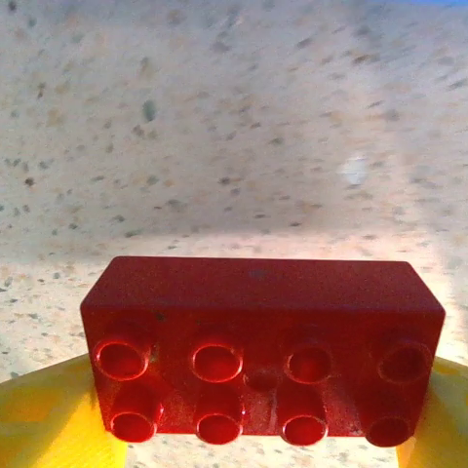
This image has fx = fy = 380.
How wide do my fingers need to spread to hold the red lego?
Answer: 3.6 centimetres
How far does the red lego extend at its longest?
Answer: 6.1 centimetres
